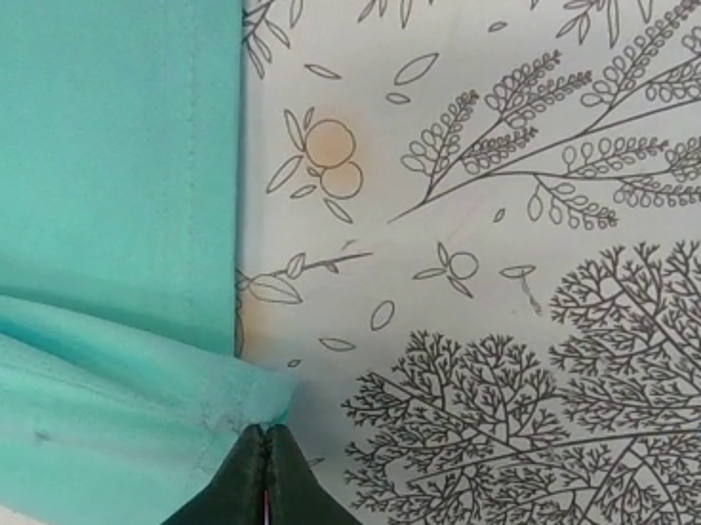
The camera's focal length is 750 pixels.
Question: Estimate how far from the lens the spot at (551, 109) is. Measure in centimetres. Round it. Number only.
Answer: 15

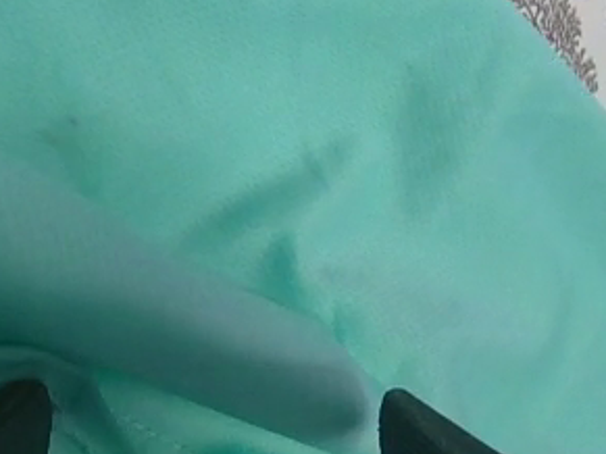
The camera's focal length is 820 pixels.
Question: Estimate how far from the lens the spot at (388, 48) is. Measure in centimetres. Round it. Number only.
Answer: 18

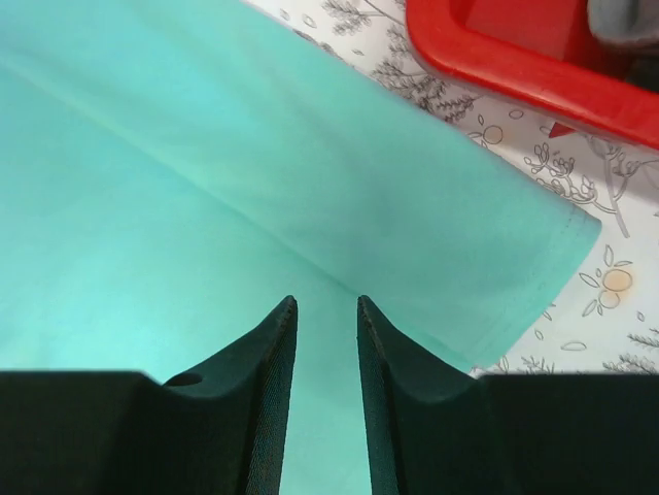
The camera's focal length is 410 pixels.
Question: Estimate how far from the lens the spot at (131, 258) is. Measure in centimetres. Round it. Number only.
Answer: 24

